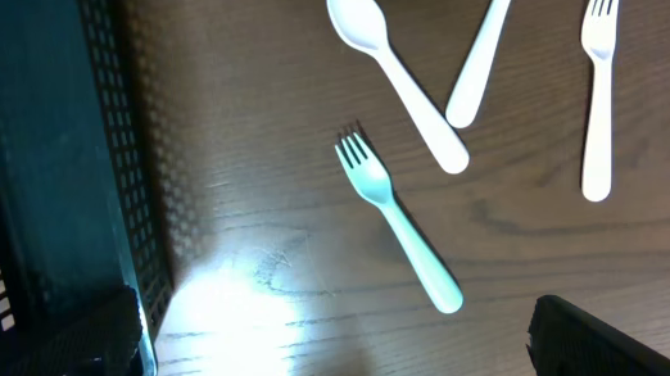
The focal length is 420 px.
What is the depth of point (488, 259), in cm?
32.1
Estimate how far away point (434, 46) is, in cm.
29.7
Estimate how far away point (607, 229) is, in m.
0.33
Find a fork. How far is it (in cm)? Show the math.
Position in the image: (367, 173)
Opposite edges: (343, 138), (457, 310)
Size in pixels = √((457 − 343)² + (310 − 138)²) = 206 px
Actual size ≈ 15.9 cm
Depth = focal length × actual size ÷ size in pixels = 420 × 15.9 ÷ 206 = 32.4 cm
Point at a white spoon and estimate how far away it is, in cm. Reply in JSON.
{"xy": [356, 16], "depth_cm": 28.2}
